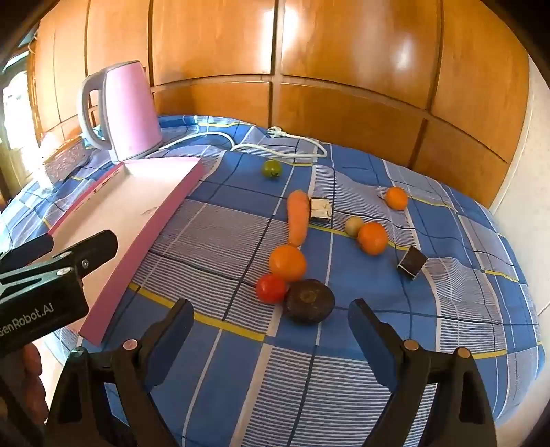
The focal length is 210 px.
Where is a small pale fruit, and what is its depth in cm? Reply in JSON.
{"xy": [353, 226], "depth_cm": 24.7}
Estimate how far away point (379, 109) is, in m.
0.386
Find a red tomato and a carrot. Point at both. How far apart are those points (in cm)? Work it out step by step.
Red tomato: at (271, 287), depth ≈ 17.0 cm
Carrot: at (297, 216), depth ≈ 24.6 cm
Offset across the image ≈ 7.4 cm
Depth offset = 24.6 - 17.0 = 7.6 cm
Straight-line distance = √(offset across the image² + depth offset²) = √(7.4² + 7.6²) = 10.6 cm
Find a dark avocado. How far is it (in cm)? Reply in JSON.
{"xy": [309, 300], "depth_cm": 16.5}
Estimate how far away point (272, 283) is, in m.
0.172
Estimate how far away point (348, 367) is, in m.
0.139
